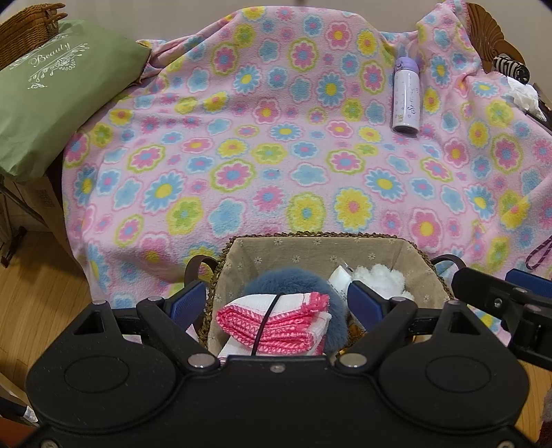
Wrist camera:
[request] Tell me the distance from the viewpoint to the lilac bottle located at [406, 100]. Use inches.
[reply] Approx. 18.2 in
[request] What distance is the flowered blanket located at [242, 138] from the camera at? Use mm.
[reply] Approx. 459 mm
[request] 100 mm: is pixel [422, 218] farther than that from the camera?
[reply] Yep
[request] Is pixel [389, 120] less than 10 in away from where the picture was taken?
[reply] Nope
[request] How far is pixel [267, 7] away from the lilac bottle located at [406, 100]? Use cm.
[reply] Approx. 37.3 cm
